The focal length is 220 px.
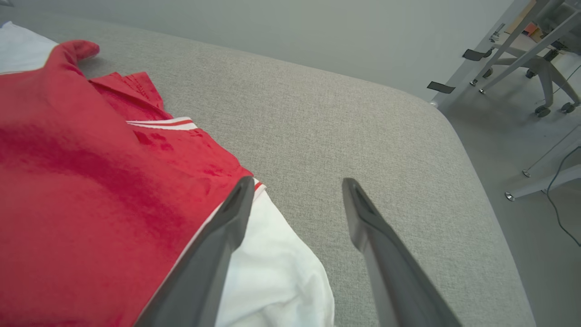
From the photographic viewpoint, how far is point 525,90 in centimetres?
148.5

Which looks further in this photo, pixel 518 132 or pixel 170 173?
pixel 518 132

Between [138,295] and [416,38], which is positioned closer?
[138,295]

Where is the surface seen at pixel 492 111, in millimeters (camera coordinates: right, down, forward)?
(1176, -295, 1250)

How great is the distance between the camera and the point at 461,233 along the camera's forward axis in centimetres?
22.7

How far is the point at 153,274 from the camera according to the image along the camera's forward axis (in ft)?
0.461

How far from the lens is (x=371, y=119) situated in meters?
0.301

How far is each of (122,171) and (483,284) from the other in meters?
0.318

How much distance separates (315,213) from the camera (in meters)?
0.201

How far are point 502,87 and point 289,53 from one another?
1709 millimetres

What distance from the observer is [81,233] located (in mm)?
134

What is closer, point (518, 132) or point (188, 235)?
point (188, 235)

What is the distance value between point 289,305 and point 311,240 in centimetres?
5.0

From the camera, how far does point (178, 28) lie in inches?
21.10

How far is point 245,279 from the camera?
160 mm

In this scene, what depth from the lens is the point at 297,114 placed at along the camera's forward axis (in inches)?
10.73

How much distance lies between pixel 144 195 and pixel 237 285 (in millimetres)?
91

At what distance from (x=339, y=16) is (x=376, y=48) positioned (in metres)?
0.113

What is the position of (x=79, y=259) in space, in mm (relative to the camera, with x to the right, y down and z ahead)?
(-125, 57, 127)

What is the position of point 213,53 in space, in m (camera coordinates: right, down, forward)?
(-0.113, -0.162, 0.329)

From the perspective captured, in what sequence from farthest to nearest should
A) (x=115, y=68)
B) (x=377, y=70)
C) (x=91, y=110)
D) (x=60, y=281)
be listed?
1. (x=377, y=70)
2. (x=115, y=68)
3. (x=91, y=110)
4. (x=60, y=281)

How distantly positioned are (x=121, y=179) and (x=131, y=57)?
20.6 cm

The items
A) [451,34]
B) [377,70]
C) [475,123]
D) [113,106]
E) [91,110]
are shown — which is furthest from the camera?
[475,123]
